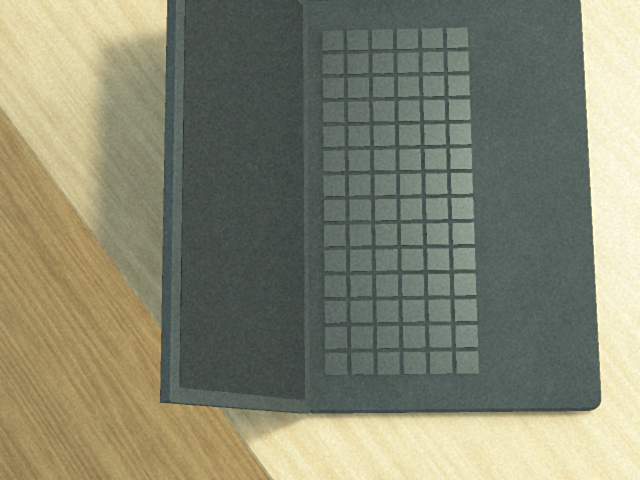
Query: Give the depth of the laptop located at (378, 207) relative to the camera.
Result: About 86.8 centimeters.
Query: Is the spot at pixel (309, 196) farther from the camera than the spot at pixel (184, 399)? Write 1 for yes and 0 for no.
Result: 1
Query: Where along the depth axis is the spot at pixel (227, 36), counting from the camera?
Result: About 77.1 centimeters.
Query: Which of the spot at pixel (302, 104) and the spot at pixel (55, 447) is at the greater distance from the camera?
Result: The spot at pixel (55, 447).
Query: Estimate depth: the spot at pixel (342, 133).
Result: About 88.0 centimeters.
